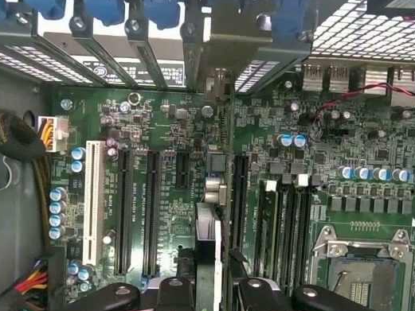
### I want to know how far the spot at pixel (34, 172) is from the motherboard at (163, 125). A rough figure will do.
9 cm.

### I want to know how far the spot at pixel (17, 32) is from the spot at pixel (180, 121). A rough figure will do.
13 cm.

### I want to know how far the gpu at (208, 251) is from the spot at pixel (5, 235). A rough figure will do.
13 cm.

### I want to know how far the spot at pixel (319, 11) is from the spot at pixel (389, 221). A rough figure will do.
18 cm.

